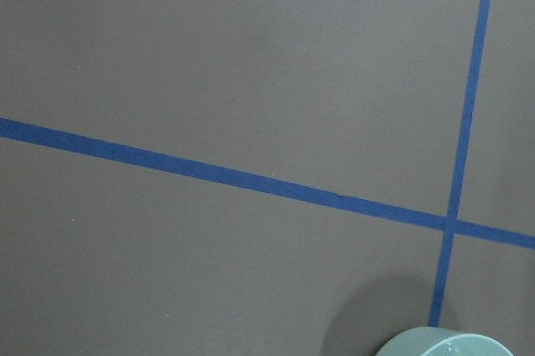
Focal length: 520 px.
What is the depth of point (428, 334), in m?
0.344
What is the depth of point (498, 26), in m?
0.402
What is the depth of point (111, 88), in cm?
30.1
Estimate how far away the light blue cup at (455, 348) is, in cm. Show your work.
Physical size ≈ 8.0 cm
Edge pixels: (381, 348), (506, 348)
Apparent size = 506 - 381 = 125 px
Depth = focal length × physical size / apparent size = 520 × 8.0 / 125 = 33.3 cm
